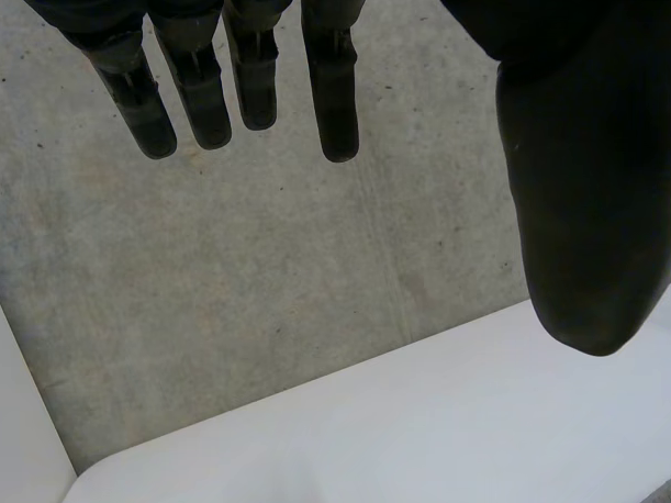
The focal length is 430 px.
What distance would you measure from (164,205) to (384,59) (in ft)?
1.362

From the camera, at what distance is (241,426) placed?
0.637 m

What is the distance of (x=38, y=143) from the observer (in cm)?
60.2

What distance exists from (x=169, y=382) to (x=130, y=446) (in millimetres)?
117

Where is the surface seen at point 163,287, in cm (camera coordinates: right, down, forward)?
(-26.4, 5.5, 65.8)

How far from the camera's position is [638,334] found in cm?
58.2

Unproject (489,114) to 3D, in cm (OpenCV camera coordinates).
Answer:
(26.5, -23.6, 74.1)

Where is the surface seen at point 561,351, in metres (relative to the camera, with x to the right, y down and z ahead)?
(0.314, 0.140, 0.592)

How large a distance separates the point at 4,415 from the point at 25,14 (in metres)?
0.529

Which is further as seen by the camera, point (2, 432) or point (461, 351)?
point (461, 351)

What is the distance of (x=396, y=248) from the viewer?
0.732m

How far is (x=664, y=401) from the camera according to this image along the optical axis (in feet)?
1.458

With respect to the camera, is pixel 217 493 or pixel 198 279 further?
pixel 198 279

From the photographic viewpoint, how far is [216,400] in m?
0.693

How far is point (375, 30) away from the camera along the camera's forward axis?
2.244 ft

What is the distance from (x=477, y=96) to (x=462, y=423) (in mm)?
528

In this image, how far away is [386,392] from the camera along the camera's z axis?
2.032 feet

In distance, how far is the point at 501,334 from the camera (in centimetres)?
69.5

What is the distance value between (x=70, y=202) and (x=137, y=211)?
0.299 ft

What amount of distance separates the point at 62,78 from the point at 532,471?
2.464ft

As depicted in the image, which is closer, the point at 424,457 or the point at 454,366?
the point at 424,457
